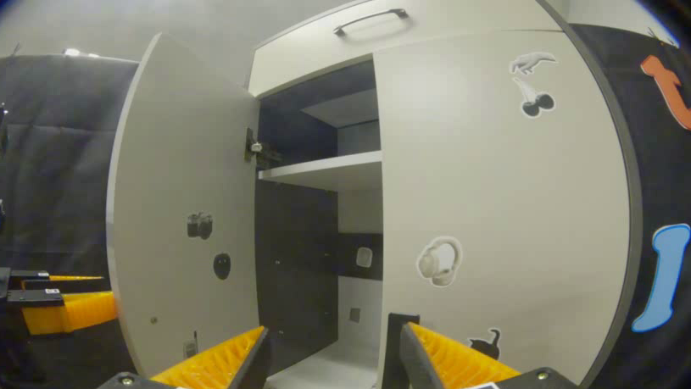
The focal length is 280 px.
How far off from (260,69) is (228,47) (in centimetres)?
57.9

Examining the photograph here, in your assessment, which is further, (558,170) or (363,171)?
(363,171)

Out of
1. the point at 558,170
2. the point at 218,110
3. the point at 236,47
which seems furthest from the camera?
the point at 236,47

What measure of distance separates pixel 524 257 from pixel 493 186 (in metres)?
0.078

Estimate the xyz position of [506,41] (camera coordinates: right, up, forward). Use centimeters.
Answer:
(17.8, 19.7, 21.8)

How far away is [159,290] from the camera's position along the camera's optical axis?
247 mm

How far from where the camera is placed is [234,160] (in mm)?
386

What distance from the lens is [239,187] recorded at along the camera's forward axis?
39.4cm

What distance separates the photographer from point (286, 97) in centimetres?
44.4

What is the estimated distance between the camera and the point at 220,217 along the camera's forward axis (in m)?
0.353

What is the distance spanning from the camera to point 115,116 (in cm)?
58.3

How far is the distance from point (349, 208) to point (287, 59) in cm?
40.0

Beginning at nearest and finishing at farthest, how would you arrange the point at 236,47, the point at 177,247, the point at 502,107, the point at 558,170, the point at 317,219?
the point at 558,170 < the point at 502,107 < the point at 177,247 < the point at 317,219 < the point at 236,47

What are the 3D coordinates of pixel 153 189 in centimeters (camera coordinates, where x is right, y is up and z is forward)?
(-22.1, 1.2, 26.0)

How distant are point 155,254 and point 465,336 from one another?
0.353 m

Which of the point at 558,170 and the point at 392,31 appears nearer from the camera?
the point at 558,170

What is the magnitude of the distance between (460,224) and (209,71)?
1.323 feet

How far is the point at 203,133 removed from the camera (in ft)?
1.090

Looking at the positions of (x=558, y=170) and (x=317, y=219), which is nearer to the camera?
(x=558, y=170)

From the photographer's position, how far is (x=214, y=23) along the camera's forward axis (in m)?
0.741

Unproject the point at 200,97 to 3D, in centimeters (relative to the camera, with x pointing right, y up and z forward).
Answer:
(-20.0, 15.9, 32.4)

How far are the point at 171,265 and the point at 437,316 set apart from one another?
309 millimetres

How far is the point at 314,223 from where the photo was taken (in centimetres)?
57.2
